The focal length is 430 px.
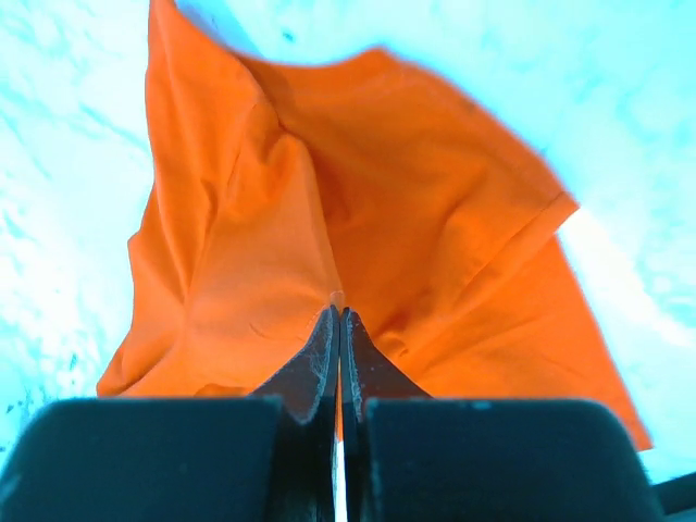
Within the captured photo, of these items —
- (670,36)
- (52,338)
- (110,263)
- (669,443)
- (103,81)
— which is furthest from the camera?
(52,338)

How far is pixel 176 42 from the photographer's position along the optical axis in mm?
274

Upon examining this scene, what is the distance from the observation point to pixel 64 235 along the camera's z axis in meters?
0.370

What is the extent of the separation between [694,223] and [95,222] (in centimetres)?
41.7

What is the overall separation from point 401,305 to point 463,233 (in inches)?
2.37

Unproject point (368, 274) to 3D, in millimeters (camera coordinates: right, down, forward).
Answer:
(14, 8, 277)

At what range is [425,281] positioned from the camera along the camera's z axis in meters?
0.267

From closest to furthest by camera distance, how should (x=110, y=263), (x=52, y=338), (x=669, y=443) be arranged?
(x=669, y=443), (x=110, y=263), (x=52, y=338)

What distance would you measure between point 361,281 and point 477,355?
8.8 centimetres

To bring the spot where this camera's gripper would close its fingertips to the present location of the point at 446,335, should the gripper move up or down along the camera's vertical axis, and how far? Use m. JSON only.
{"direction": "down", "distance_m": 0.027}

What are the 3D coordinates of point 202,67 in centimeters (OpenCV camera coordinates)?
(-9.3, -12.6, 27.4)

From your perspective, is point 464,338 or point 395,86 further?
point 464,338

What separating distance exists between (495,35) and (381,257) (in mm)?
142

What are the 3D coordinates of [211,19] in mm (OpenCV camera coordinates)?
(-91, -163, 283)

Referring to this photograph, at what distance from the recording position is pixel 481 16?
0.231 m

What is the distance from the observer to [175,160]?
0.966ft

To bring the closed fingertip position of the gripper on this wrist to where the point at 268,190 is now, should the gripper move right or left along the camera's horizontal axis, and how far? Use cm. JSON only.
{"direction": "left", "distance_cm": 4.8}

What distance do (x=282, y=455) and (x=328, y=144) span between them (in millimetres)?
247

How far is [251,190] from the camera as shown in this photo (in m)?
0.275

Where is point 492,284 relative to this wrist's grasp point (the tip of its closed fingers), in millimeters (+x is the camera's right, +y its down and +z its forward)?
(87, -8, 99)

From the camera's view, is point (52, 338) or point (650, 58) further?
point (52, 338)

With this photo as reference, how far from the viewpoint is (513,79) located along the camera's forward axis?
233 millimetres

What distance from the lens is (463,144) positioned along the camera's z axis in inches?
9.75

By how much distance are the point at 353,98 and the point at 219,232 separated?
12.5 centimetres

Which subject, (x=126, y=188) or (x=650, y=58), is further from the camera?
(x=126, y=188)

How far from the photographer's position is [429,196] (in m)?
0.259

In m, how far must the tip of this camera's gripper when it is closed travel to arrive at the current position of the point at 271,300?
0.118
